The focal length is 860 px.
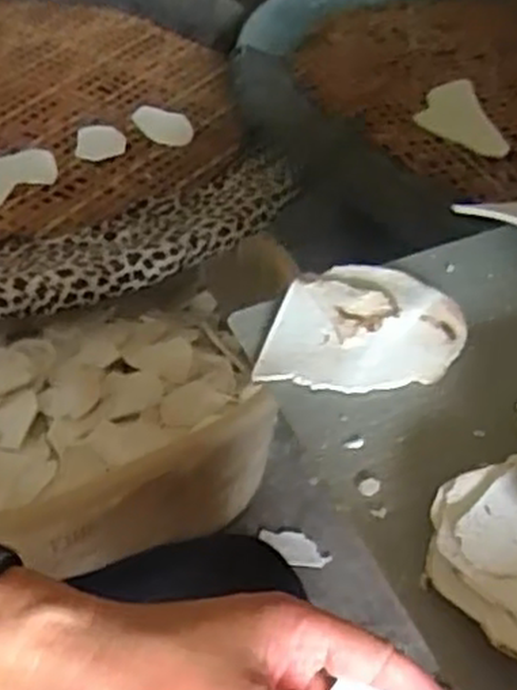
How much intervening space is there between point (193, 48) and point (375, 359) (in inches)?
42.92

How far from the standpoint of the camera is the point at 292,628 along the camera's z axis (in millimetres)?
303

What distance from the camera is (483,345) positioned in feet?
1.863

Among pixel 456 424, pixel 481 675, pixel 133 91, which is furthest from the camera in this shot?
pixel 133 91

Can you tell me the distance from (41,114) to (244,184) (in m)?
0.379

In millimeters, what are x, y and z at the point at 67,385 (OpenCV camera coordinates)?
(-213, 48, 989)

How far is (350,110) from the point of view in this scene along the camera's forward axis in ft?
4.111

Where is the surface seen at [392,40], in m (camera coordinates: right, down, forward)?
(0.227, -0.502, 1.446)

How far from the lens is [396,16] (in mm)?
1508

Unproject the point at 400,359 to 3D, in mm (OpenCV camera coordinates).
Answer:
(93, 10, 547)

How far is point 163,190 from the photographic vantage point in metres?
1.173

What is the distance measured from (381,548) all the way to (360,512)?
0.027m

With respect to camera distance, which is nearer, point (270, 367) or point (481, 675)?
point (481, 675)

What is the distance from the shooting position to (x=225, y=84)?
53.21 inches

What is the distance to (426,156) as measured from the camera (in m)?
1.164

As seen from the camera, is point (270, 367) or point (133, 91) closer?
point (270, 367)

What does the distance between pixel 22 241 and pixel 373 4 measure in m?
0.847

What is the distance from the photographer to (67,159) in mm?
1233

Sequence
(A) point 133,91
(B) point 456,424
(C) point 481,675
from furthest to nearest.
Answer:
1. (A) point 133,91
2. (B) point 456,424
3. (C) point 481,675

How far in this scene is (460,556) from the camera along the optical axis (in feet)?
1.380

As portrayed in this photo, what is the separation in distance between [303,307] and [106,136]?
769 mm

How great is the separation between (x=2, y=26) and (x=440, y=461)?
4.282 ft
